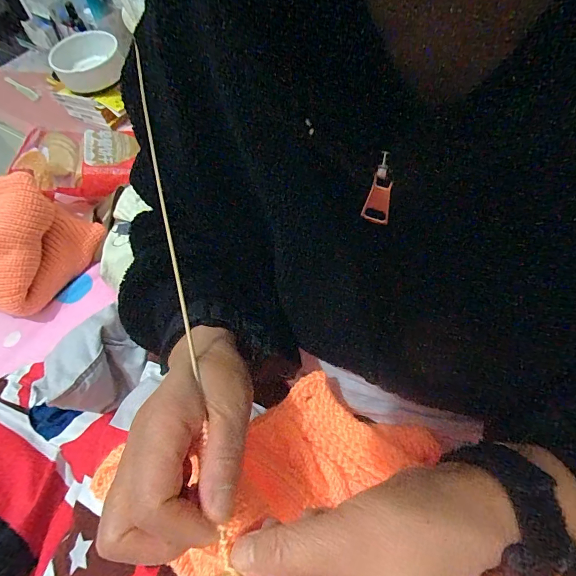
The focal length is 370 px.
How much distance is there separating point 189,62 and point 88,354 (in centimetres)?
28.9

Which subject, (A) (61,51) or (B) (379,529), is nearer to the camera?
(B) (379,529)

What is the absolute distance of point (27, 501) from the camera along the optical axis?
16.07 inches

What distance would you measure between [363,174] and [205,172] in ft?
0.458

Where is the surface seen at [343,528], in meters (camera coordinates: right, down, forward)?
(0.023, 0.100, 0.156)

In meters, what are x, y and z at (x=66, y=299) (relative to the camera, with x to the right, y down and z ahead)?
(-0.343, 0.018, 0.581)

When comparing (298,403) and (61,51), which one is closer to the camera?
(298,403)

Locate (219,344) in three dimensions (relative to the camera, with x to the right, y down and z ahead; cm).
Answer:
(-4.3, 3.5, 23.4)

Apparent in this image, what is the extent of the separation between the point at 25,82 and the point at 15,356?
0.876 m

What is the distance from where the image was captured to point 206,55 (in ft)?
0.951

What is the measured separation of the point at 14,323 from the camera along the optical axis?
568 millimetres

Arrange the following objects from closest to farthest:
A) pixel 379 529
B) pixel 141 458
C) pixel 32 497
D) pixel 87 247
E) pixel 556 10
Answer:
pixel 379 529, pixel 141 458, pixel 556 10, pixel 32 497, pixel 87 247

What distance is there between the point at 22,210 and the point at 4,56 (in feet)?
5.449

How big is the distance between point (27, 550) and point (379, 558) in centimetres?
43.0

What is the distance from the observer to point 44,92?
101.6cm

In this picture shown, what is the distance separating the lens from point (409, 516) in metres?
0.154

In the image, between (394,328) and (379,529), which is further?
(394,328)

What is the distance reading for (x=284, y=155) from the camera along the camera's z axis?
0.329 m

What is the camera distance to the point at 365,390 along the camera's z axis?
301mm

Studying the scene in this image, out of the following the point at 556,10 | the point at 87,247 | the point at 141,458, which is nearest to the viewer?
the point at 141,458

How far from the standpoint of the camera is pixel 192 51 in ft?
0.926

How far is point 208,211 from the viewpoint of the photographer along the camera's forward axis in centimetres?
30.0

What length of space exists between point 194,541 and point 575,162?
33.4cm
